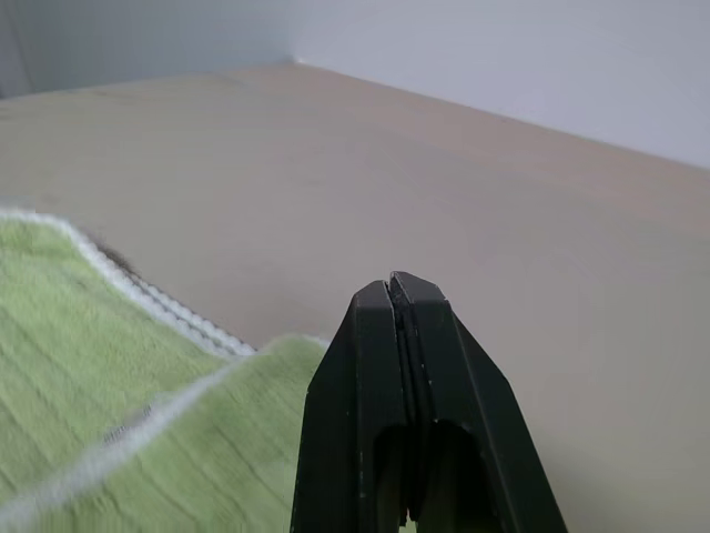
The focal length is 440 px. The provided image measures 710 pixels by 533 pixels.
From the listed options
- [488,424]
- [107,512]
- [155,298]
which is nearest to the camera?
[488,424]

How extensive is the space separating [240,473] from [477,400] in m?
0.129

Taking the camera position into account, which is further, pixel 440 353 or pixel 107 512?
pixel 107 512

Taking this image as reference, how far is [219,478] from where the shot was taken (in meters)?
0.160

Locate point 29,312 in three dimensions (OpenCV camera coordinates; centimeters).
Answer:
(-17.0, 2.5, 23.0)

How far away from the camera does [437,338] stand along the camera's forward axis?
6.9cm

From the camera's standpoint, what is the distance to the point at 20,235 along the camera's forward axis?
29.0 cm

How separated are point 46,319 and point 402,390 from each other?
0.766 feet

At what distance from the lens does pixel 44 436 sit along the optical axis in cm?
17.1

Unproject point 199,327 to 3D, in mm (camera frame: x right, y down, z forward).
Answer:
(-78, 32, 228)

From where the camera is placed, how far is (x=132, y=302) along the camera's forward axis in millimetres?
242

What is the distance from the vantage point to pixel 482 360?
0.069 metres

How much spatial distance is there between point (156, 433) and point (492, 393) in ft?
0.506

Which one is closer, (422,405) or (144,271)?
(422,405)

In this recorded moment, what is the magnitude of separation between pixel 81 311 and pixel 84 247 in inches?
2.74

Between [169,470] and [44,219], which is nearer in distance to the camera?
[169,470]

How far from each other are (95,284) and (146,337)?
61 mm

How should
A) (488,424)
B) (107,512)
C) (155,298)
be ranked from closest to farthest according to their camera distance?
(488,424) < (107,512) < (155,298)

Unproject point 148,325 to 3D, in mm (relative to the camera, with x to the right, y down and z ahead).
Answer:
(-104, 32, 227)

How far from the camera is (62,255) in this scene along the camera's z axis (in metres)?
0.275

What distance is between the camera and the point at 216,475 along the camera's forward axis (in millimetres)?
160

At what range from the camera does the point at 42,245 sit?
0.283m
